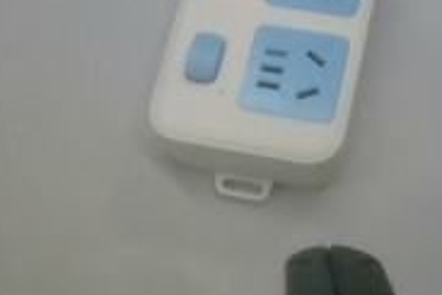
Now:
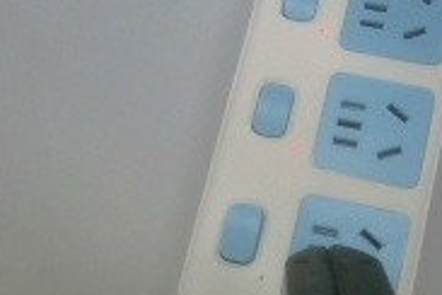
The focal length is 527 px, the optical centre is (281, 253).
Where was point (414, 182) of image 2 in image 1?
[353, 12]
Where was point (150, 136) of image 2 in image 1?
[130, 7]
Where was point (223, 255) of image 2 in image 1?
[188, 75]
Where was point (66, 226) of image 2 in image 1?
[54, 83]
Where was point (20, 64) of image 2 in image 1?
out of view
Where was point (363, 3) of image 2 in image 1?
out of view
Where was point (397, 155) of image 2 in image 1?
out of view
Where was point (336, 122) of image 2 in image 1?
out of view
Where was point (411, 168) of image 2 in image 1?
[351, 1]
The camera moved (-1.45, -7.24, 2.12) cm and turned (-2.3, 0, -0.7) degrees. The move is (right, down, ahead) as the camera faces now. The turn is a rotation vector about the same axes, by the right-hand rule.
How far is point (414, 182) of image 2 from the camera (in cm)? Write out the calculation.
Match in image 1: (353, 12)
Lens distortion: small
Corrected for the turn = (353, 12) rotated by (2.3, 0, 0.7) degrees = (358, -13)
Shift in y = -13 − 182 = -195 px
Pixels from centre = -13 − 253 = -266 px
Depth = (focal length × move down − pixels from centre × move ahead) / shift = (527 × (-7.24) − (-266) × 2.12) / (-195) = (-3815.48 − (-563.92)) / (-195) = -3251.56 / (-195) = 16.7 cm
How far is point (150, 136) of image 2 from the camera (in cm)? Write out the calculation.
Match in image 1: (130, 7)
Lens distortion: small
Corrected for the turn = (130, 7) rotated by (2.3, 0, 0.7) degrees = (130, -21)
Shift in y = -21 − 136 = -157 px
Pixels from centre = -21 − 253 = -274 px
Depth = (focal length × move down − pixels from centre × move ahead) / shift = (527 × (-7.24) − (-274) × 2.12) / (-157) = (-3815.48 − (-580.88)) / (-157) = -3234.6 / (-157) = 20.6 cm
